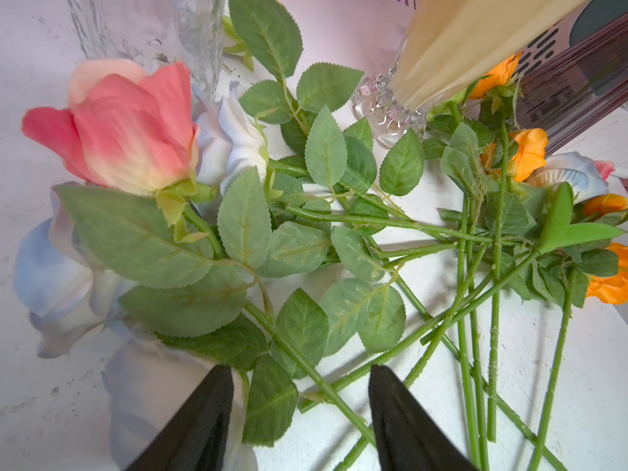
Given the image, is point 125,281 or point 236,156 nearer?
point 125,281

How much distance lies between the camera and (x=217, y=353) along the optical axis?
113 millimetres

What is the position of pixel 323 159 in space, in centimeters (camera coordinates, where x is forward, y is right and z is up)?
(19.3, 0.6, 5.2)

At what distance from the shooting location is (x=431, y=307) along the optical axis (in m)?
0.234

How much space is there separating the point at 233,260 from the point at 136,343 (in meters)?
0.050

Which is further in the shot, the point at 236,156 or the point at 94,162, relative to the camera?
the point at 236,156

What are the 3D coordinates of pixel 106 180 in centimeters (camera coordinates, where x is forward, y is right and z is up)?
(10.0, -8.3, 2.1)

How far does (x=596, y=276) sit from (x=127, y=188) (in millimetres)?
424

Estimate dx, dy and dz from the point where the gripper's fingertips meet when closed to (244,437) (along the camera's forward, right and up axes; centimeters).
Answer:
(0.5, -2.1, -2.4)

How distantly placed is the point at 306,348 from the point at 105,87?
0.476ft

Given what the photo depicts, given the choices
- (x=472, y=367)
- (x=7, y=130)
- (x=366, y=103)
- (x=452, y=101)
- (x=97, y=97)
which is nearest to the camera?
(x=97, y=97)

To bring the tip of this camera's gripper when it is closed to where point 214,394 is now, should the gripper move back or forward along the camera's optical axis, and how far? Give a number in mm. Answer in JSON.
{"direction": "back", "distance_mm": 17}

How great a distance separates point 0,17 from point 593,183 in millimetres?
554

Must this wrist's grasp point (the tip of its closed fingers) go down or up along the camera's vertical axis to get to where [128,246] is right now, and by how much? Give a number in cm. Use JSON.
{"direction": "up", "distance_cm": 4.5}

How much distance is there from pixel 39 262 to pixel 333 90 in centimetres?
17.8

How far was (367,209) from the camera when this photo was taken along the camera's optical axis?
232 millimetres

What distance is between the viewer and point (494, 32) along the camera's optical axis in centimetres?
18.6

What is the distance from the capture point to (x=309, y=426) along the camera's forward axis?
0.161 m

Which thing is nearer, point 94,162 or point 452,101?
point 94,162

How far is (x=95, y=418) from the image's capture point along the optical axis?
0.397 ft

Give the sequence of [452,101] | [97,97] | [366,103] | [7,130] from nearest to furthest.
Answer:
[97,97] → [7,130] → [366,103] → [452,101]

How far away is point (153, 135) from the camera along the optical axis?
100mm

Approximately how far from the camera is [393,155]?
224mm

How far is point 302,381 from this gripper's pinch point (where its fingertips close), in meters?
0.079

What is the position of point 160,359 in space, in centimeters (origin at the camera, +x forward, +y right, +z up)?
(10.1, -6.1, -4.6)

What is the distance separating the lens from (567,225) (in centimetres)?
29.0

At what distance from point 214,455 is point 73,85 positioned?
0.134 m
